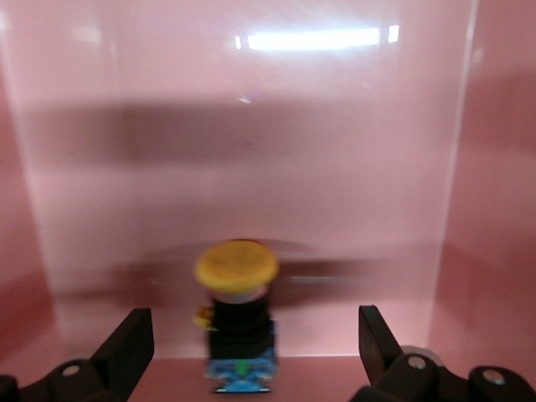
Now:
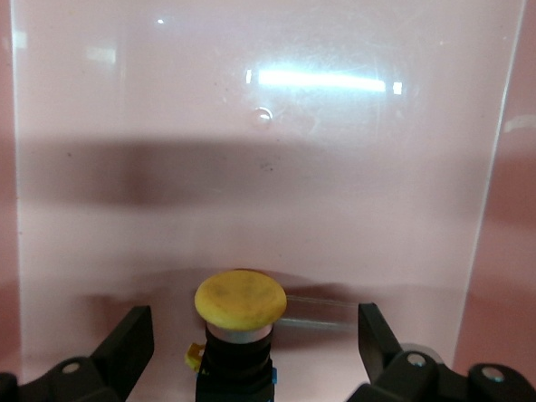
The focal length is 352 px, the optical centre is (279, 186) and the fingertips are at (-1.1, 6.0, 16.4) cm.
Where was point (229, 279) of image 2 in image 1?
[225, 250]
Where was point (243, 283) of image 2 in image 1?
[237, 253]
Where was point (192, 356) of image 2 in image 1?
[200, 316]
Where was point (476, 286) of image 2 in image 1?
[451, 231]
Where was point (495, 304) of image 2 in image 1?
[464, 250]
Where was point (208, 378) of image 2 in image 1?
[217, 331]
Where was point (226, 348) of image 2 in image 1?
[227, 308]
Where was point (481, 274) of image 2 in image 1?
[455, 218]
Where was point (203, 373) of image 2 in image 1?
[212, 328]
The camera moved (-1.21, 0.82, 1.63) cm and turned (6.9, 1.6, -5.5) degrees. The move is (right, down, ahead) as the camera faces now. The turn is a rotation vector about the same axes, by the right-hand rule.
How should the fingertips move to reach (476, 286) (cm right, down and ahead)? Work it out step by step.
Same point in image 1: (451, 231)
Lens distortion: small
Corrected for the turn = (451, 231) rotated by (-6.9, -1.6, 5.5) degrees = (436, 290)
Disparity in x = 436 - 476 = -40 px
Pixels from centre = 436 - 279 = 157 px
Depth = (focal length * move right - pixels from centre * move ahead) / disparity = (352 * (-1.21) - 157 * 1.63) / (-40) = (-425.92 - 255.91) / (-40) = -681.83 / (-40) = 17.0 cm
Right of the camera = (x - centre x) * depth / focal length = (476 - 279) * 17.0 / 352 = 9.5 cm
Down from the camera = (y - centre y) * depth / focal length = (286 - 186) * 17.0 / 352 = 4.8 cm
From the fingertips = (right, down, depth) - fingertips = (9.5, 4.8, 17.0) - (-1.1, 6.0, 16.4) = (10.6, -1.2, 0.6) cm
Would closing now pinch that exact spot? no
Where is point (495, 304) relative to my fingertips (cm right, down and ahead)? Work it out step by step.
Same point in image 1: (464, 250)
Lens distortion: small
Corrected for the turn = (464, 250) rotated by (-6.9, -1.6, 5.5) degrees = (448, 311)
Disparity in x = 448 - 495 = -47 px
Pixels from centre = 448 - 279 = 169 px
Depth = (focal length * move right - pixels from centre * move ahead) / disparity = (352 * (-1.21) - 169 * 1.63) / (-47) = (-425.92 - 275.47) / (-47) = -701.39 / (-47) = 14.9 cm
Right of the camera ≈ 9.3 cm
Down from the camera ≈ 5.1 cm
From the fingertips = (right, down, depth) - fingertips = (9.3, 5.1, 14.9) - (-1.1, 6.0, 16.4) = (10.4, -0.9, -1.5) cm
Would closing now pinch that exact spot? no
